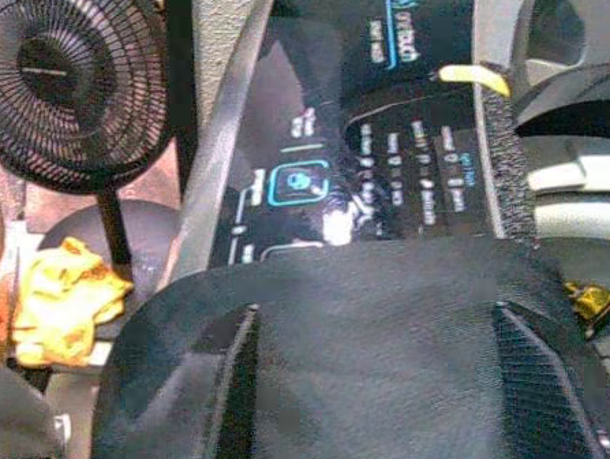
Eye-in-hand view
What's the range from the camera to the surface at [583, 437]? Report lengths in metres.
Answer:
0.074 m
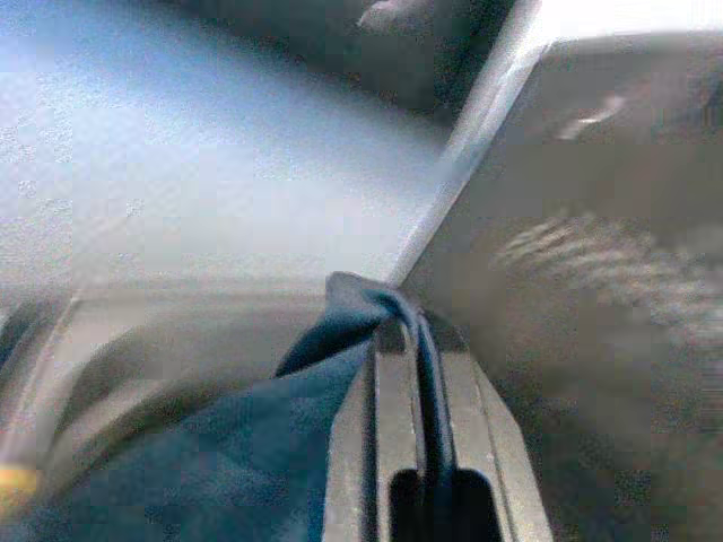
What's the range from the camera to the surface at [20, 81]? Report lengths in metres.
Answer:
0.335 m
